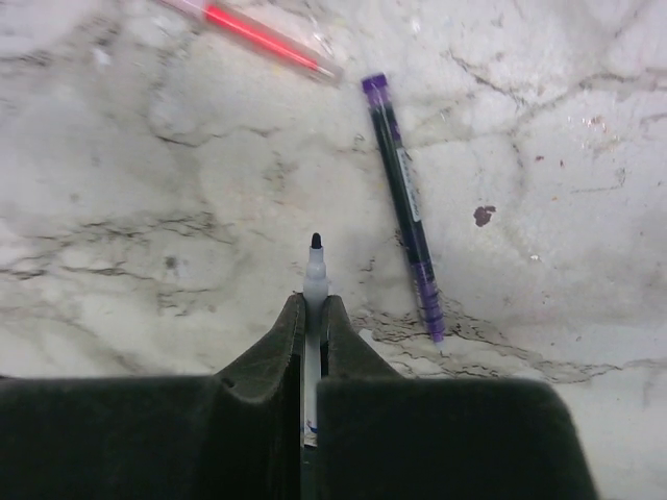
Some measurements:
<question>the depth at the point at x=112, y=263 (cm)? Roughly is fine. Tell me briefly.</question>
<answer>That's 20 centimetres.</answer>
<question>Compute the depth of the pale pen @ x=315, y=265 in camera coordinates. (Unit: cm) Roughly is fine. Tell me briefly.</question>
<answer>Close to 14 centimetres.</answer>
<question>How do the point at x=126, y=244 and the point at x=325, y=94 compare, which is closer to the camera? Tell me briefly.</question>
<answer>The point at x=325, y=94 is nearer the lens.</answer>
